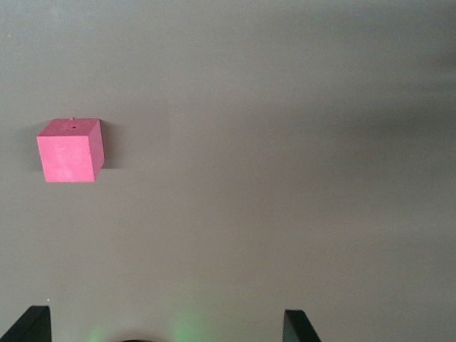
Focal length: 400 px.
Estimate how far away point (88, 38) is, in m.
0.451
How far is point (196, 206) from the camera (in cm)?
55.4
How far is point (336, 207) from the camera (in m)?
0.555
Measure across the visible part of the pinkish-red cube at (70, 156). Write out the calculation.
Actual span ≈ 8.0 cm
Edges: (70, 118), (70, 182)
Span in the image = 182 - 118 = 64 px
